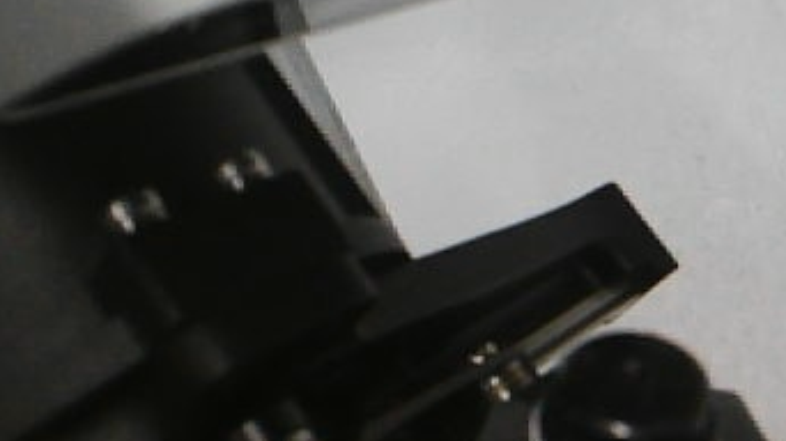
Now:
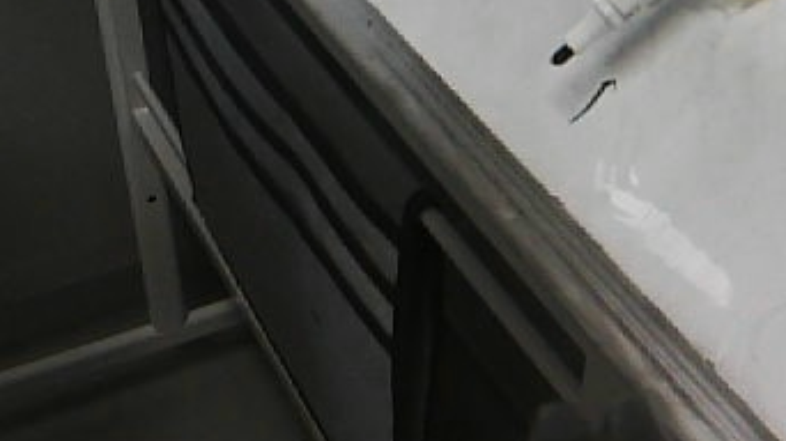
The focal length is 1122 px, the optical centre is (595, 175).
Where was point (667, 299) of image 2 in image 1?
out of view
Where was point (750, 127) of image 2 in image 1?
out of view
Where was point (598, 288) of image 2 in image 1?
out of view
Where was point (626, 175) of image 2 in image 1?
out of view
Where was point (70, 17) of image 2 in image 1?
hidden
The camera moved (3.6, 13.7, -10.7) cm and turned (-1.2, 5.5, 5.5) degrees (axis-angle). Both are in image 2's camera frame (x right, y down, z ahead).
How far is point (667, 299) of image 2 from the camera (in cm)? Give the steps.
Match in image 1: out of view, so can't triangulate
Depth by eye ≈ 31.5 cm
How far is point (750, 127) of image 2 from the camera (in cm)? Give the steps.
Match in image 1: out of view, so can't triangulate
Depth by eye ≈ 32.0 cm
